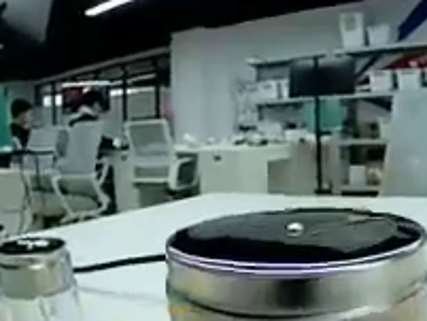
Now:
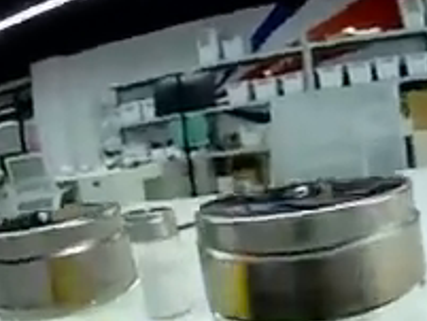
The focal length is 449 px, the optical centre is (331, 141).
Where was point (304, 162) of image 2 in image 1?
out of view
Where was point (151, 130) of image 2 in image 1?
[289, 110]
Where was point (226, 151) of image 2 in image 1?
[362, 140]
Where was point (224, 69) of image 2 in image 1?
[367, 55]
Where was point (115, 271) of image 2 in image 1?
moved
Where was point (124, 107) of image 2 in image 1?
[262, 84]
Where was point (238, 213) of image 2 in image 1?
moved
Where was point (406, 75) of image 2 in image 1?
out of view
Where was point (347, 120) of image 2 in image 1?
out of view
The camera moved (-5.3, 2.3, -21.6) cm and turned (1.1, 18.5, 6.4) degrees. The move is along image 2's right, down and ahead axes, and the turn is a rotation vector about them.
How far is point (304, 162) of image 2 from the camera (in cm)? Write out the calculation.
Same point in image 1: out of view, so can't triangulate
Depth: about 149.3 cm
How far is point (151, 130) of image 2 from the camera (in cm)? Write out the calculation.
Same point in image 1: (289, 110)
Lens distortion: too large to triangulate
Depth: about 497.0 cm
